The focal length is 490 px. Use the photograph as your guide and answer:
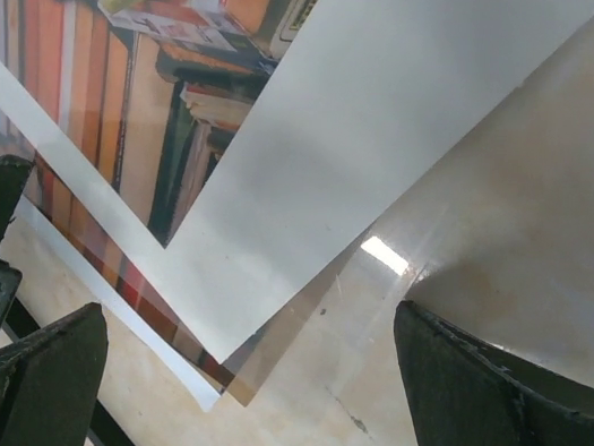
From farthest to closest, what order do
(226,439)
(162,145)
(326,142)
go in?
(226,439)
(162,145)
(326,142)

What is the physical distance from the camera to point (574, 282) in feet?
0.40

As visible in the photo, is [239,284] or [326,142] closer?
[326,142]

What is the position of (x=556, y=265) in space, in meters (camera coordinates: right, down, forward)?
(0.062, 0.010, 0.121)

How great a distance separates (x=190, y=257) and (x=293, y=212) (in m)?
0.06

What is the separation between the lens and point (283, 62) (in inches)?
5.44

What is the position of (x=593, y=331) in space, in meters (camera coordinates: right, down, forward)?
(0.072, 0.026, 0.122)

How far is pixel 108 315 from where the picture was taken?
10.06 inches

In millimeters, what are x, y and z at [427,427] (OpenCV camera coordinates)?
(32, 50, 120)

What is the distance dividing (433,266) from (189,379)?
0.484 feet

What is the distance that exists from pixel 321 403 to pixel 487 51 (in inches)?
5.36

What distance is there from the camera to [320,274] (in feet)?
0.53

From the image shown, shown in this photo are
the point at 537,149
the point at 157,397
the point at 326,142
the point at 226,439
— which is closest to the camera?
the point at 537,149

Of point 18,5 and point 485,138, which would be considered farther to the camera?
point 18,5

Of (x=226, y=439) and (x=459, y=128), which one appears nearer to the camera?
(x=459, y=128)

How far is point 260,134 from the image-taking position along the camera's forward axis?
15.2 cm

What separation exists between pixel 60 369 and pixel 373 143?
3.76 inches

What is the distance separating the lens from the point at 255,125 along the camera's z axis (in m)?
0.15

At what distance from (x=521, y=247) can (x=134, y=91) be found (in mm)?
136

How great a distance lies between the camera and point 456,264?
13.5cm

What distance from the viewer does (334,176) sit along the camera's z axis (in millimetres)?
144

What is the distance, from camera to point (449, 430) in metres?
0.11
